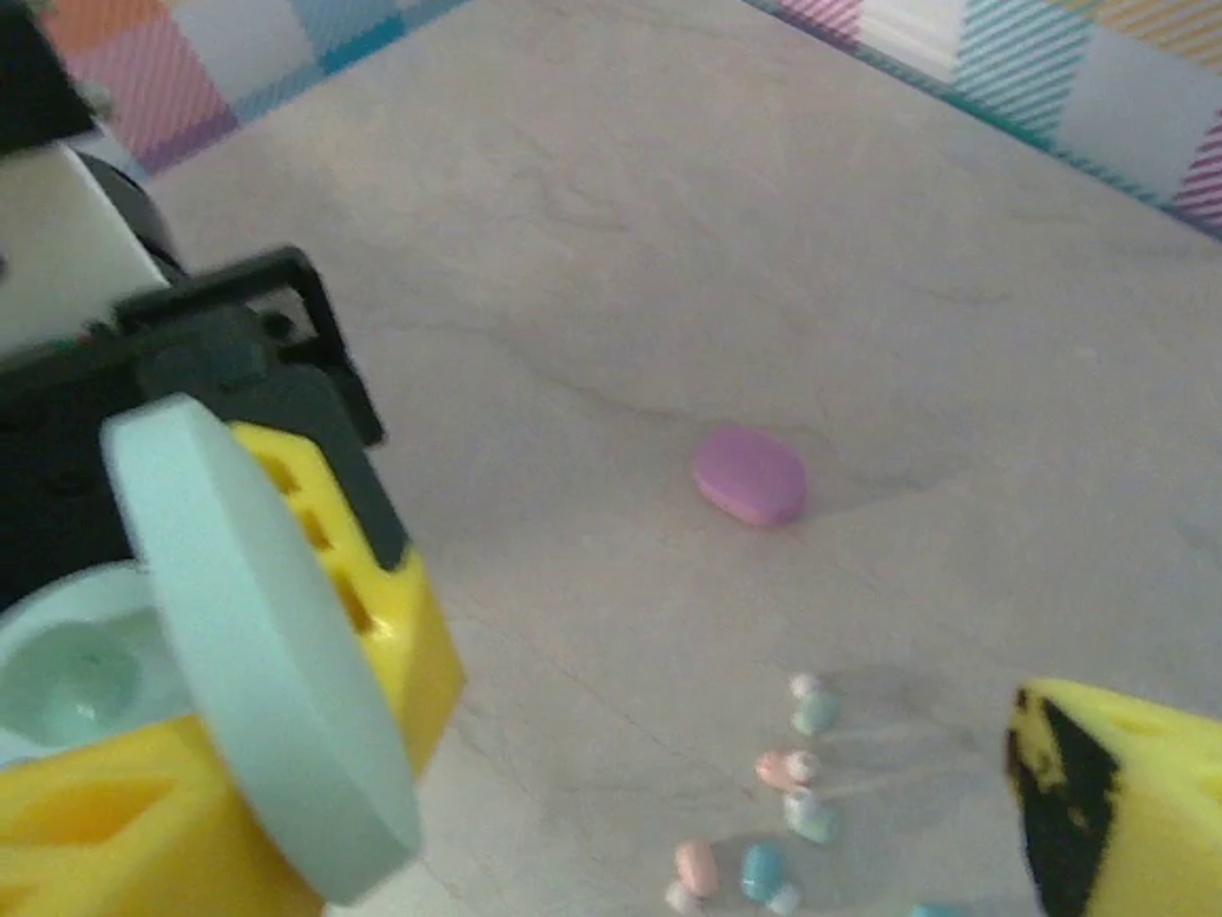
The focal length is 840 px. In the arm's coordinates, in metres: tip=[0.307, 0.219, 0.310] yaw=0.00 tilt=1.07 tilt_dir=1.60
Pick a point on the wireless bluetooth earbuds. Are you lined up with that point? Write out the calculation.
Wireless bluetooth earbuds: at (788, 767)
Spot straight below the gripper: (725, 916)
Offset right in the picture ≈ 0.030 m
Offset up in the picture ≈ 0.055 m
Picture right, in the arm's axes = (cos(yaw), sin(yaw)) = (cos(0.00), sin(0.00)) = (1.000, 0.000)
Picture up, in the arm's axes = (-sin(yaw), cos(yaw)) = (0.000, 1.000)
Move = offset right * picture right + offset up * picture up = 0.030 * (1.000, 0.000) + 0.055 * (0.000, 1.000) = (0.030, 0.055) m
Goal = tip + move = (0.307, 0.219) + (0.030, 0.055) = (0.337, 0.274) m
Distance to move = sqrt(0.030^2 + 0.055^2) = 0.063 m
Lined up (within 0.02 m)? 0.063 >= 0.02, so no
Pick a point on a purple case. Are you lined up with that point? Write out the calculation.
Purple case: at (748, 475)
Spot straight below the gripper: (725, 916)
Offset right in the picture ≈ 0.020 m
Offset up in the picture ≈ 0.189 m
Picture right, in the arm's axes = (cos(yaw), sin(yaw)) = (cos(0.00), sin(0.00)) = (1.000, 0.000)
Picture up, in the arm's axes = (-sin(yaw), cos(yaw)) = (0.000, 1.000)
Move = offset right * picture right + offset up * picture up = 0.020 * (1.000, 0.000) + 0.189 * (0.000, 1.000) = (0.020, 0.189) m
Goal = tip + move = (0.307, 0.219) + (0.020, 0.189) = (0.327, 0.408) m
Distance to move = sqrt(0.020^2 + 0.189^2) = 0.190 m
Lined up (within 0.02 m)? 0.190 >= 0.02, so no
